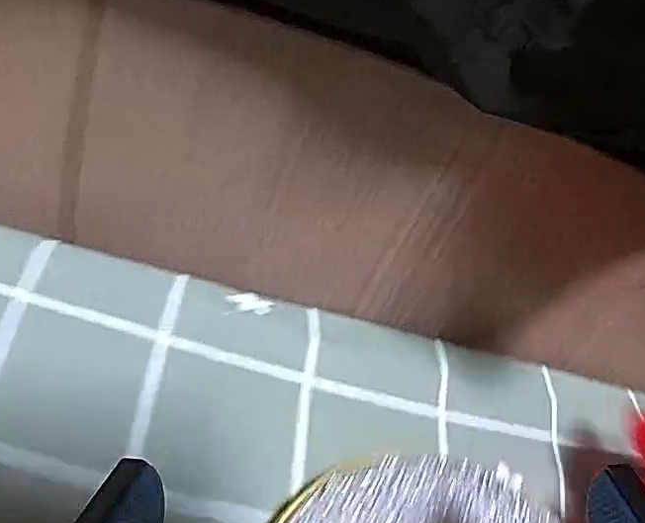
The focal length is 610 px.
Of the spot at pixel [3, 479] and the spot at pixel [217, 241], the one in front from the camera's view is the spot at pixel [3, 479].
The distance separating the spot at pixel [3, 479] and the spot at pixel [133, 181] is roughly 9.4 cm.
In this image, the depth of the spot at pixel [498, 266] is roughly 19.6 cm.
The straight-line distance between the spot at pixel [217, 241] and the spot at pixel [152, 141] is 4.0 cm.
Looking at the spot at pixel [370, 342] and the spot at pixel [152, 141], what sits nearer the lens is the spot at pixel [152, 141].
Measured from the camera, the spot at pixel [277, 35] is 14.9 cm away.
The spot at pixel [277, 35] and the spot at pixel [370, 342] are 10.8 cm apart.
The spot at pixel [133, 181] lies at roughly 17.8 cm from the camera.
